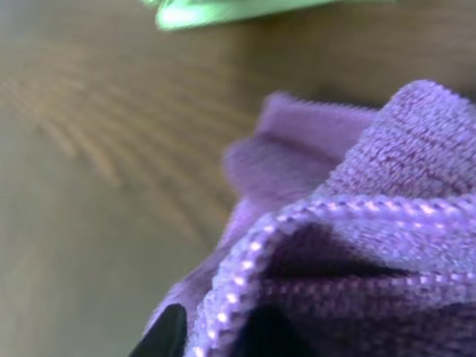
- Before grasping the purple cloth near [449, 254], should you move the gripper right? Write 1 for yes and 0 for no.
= 1
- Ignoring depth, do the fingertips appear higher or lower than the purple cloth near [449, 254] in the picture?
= lower
